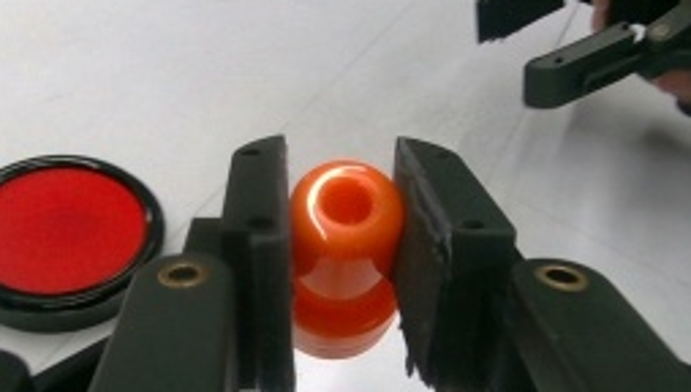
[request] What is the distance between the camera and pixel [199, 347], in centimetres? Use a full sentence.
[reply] In this image, the depth of pixel [199, 347] is roughly 6.1 centimetres.
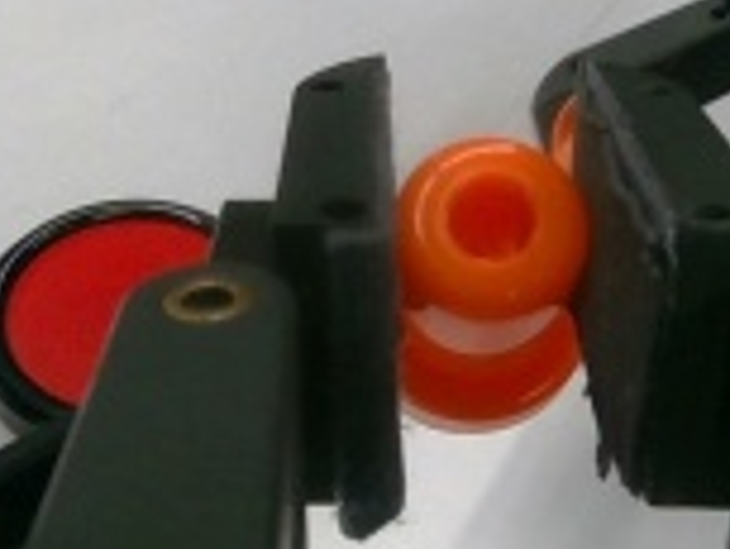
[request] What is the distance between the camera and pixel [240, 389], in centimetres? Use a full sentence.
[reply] In this image, the depth of pixel [240, 389] is roughly 6.5 centimetres.
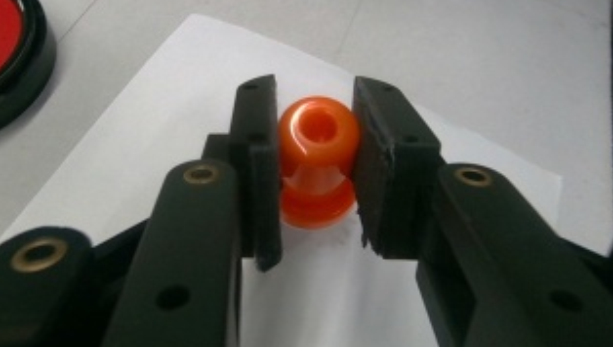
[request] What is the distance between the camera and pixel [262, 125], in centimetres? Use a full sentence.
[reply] In this image, the depth of pixel [262, 125] is roughly 8.0 centimetres.
